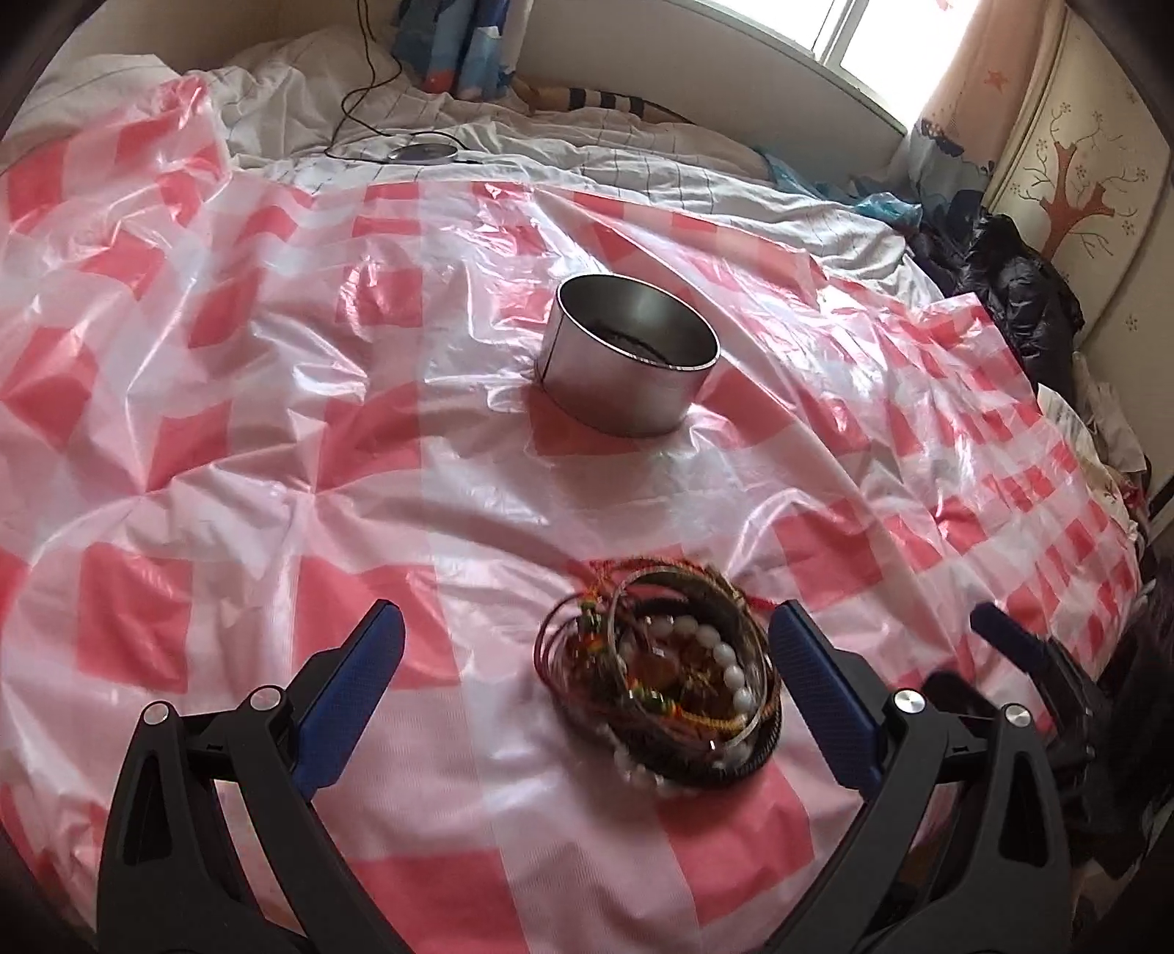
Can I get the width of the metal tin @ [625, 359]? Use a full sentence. From the image, the width of the metal tin @ [625, 359] is estimated at 9 centimetres.
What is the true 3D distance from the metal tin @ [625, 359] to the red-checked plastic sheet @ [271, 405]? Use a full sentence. The vector from the metal tin @ [625, 359] to the red-checked plastic sheet @ [271, 405] has a length of 18 centimetres.
